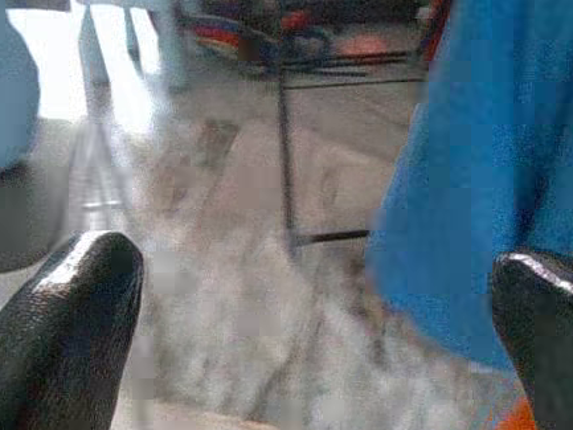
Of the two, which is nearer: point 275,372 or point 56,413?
point 56,413

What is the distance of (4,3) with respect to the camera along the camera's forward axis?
26.81 inches

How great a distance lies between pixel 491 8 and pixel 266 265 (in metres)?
0.69

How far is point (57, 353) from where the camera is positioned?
0.216 ft

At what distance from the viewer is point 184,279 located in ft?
3.62

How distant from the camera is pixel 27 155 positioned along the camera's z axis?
76.8cm

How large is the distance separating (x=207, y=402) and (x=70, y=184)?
0.43 metres

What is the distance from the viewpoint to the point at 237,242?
1.19 metres

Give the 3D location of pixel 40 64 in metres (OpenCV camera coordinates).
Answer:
(-0.329, -0.201, 0.724)

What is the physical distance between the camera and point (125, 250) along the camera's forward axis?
95 mm

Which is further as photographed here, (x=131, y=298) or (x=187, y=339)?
(x=187, y=339)

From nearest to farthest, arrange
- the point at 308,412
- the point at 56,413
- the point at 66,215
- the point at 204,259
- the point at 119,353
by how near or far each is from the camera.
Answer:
the point at 56,413 < the point at 119,353 < the point at 66,215 < the point at 308,412 < the point at 204,259

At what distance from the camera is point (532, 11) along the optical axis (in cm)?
59.5

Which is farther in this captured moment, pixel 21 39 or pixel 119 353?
pixel 21 39

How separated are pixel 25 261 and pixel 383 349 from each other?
2.089ft

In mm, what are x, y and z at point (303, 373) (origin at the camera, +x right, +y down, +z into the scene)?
(31, 282, 949)

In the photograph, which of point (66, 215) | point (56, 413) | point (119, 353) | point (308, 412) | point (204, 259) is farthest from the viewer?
point (204, 259)

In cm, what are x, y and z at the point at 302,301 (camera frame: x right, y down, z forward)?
(3.2, 17.2, 107.0)

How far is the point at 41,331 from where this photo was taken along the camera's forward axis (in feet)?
0.22

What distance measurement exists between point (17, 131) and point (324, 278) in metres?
0.64

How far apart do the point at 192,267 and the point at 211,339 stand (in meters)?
0.19

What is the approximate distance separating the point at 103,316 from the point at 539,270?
0.229ft

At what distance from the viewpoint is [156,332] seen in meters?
1.01
